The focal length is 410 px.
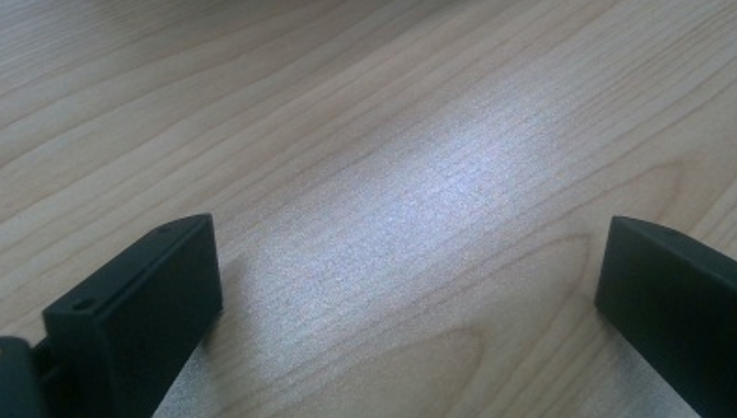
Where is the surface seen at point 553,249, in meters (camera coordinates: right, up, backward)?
(0.056, -0.012, -0.123)

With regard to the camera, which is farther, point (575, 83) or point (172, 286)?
point (575, 83)

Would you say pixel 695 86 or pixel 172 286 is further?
pixel 695 86

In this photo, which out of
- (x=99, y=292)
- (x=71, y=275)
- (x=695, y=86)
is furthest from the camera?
(x=695, y=86)

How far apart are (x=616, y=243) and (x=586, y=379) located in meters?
0.04

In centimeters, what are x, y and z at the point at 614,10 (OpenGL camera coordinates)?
(10.8, 8.7, -17.5)

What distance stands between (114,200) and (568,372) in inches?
5.70

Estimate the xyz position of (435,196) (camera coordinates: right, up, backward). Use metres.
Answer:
(0.022, 0.004, -0.131)

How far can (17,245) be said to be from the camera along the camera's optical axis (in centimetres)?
12.5

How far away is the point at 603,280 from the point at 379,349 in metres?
0.06

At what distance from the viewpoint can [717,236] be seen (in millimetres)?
124

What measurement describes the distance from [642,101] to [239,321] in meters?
0.16

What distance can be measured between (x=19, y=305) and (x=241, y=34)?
0.12 meters

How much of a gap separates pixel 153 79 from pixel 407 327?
131 millimetres

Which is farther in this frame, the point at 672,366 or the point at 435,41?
the point at 435,41

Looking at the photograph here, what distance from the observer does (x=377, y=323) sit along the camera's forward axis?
11.3 cm

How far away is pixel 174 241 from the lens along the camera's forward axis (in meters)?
0.08

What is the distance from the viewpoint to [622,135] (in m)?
0.14

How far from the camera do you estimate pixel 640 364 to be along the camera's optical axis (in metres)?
0.10

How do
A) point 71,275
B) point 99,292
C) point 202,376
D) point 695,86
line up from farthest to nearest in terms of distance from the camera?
1. point 695,86
2. point 71,275
3. point 202,376
4. point 99,292

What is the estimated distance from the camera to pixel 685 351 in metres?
0.07

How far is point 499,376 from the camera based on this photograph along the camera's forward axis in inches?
4.18

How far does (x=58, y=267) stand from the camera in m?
0.12
